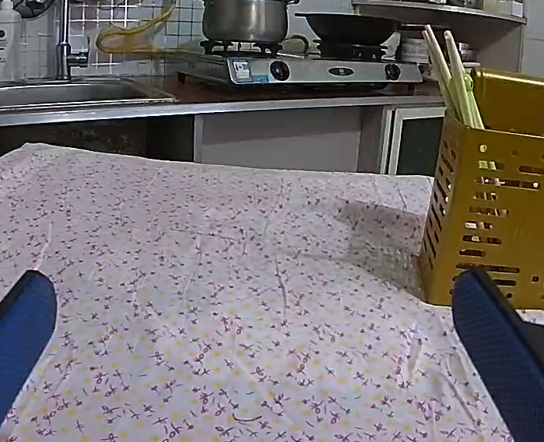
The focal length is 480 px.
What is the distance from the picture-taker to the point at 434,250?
1.106 ft

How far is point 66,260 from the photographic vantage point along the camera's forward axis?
34.6 centimetres

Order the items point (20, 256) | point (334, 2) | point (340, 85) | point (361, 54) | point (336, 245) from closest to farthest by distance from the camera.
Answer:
point (20, 256), point (336, 245), point (340, 85), point (361, 54), point (334, 2)

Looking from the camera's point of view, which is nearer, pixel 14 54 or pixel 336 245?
pixel 336 245

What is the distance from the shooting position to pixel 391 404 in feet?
0.80

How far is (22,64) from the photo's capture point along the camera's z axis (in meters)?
1.24

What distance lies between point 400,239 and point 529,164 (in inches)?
6.38

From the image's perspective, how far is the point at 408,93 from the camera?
1484 millimetres

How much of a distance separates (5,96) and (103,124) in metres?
0.29

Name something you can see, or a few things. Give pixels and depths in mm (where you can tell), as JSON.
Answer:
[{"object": "yellow perforated utensil holder", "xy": [532, 221], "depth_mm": 306}, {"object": "pot", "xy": [248, 15], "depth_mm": 1200}, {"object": "steel sink", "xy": [65, 96]}]

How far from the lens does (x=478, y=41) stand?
1.92m

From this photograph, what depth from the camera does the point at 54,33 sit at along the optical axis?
4.085 ft

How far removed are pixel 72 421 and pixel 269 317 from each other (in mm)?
145

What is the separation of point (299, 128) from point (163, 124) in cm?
36.9

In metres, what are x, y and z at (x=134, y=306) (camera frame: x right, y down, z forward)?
(-0.089, 0.058, 0.304)

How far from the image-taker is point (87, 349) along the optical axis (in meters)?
0.26

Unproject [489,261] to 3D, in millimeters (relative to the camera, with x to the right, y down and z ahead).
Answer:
(156, 33, 321)

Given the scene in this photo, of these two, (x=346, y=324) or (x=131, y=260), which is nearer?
(x=346, y=324)
